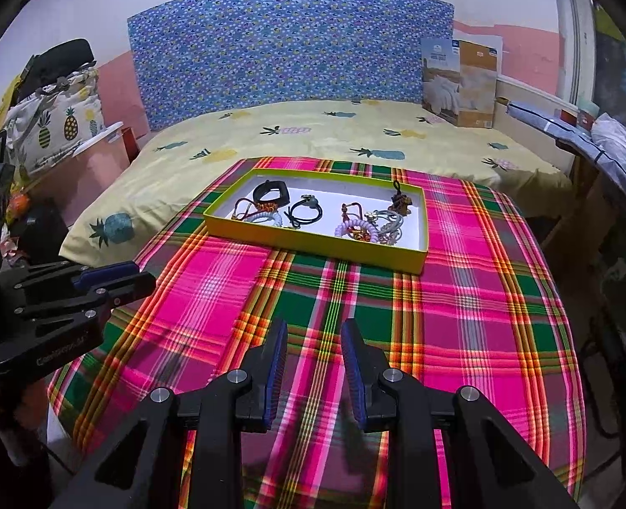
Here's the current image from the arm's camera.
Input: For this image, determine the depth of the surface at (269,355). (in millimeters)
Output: I'd estimate 91mm.
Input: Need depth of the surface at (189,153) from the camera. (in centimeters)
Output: 81.9cm, roughly.
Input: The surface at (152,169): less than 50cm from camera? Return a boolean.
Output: false
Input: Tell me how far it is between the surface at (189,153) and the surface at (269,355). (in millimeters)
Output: That's roughly 945mm.
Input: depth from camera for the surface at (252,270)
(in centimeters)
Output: Somewhere near 28.1cm.
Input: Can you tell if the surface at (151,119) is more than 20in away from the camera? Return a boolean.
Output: true
